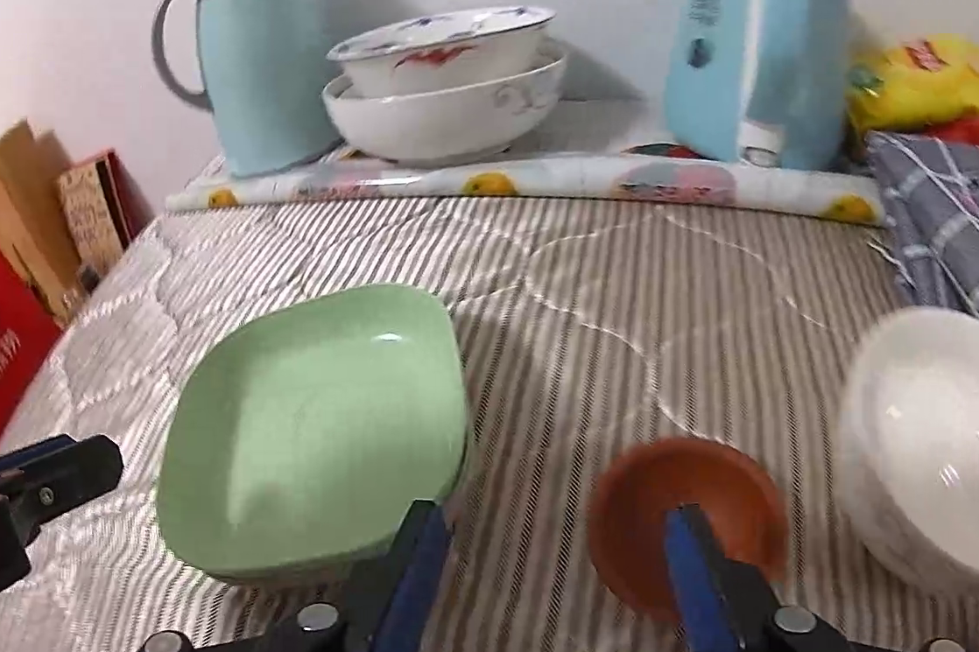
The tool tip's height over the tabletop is 77 millimetres.
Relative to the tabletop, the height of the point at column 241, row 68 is 113 millimetres.
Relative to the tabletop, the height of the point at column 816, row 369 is 0 millimetres.
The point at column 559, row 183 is 15 millimetres above the tabletop.
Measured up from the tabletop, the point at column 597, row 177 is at 20 millimetres.
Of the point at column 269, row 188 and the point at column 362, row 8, the point at column 362, row 8 is higher.
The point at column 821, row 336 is 0 millimetres above the tabletop.
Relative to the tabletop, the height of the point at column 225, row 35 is 147 millimetres.
